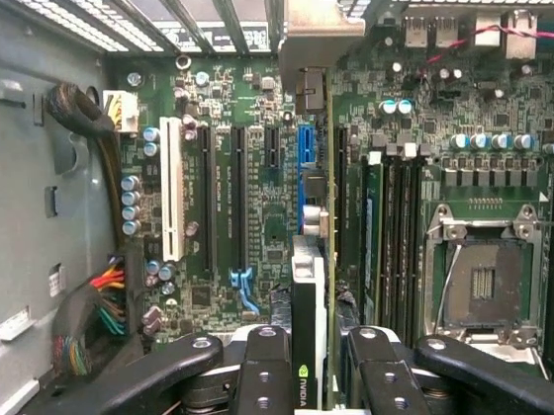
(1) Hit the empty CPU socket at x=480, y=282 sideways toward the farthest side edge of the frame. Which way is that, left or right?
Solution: Left.
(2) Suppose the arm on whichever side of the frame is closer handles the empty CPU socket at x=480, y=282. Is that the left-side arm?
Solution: No.
